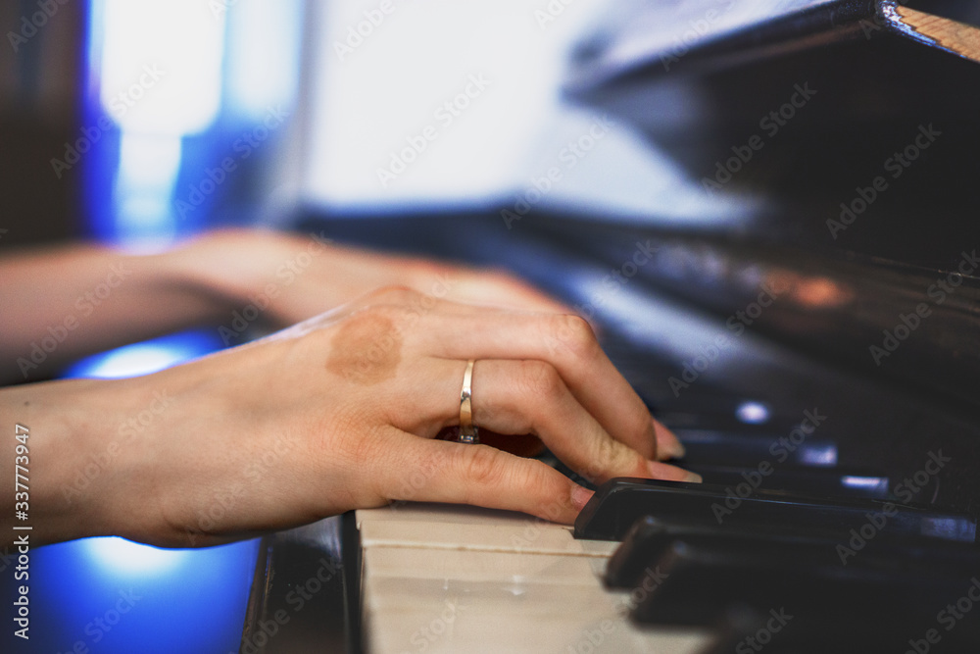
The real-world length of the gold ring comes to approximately 19 mm.
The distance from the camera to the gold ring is 230 mm.
